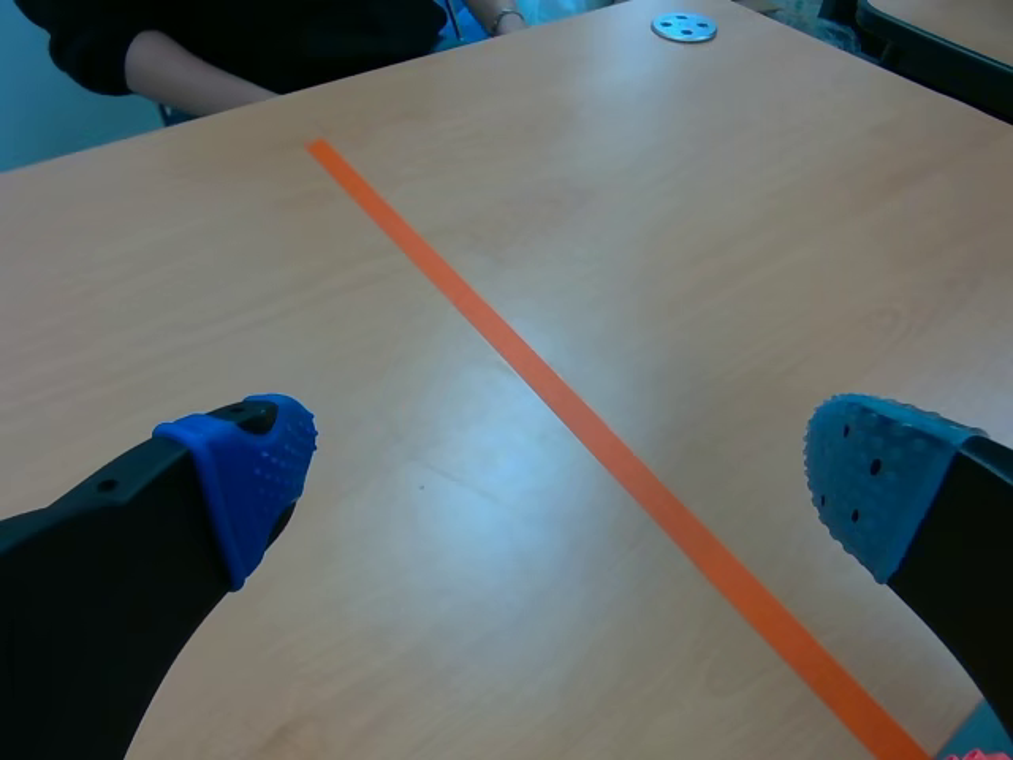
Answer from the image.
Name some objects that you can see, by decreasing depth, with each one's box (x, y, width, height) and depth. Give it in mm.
- teal object: [0, 2, 161, 169]; 819 mm
- round metal disc: [652, 11, 65, 32]; 679 mm
- orange tape strip: [307, 139, 622, 621]; 280 mm

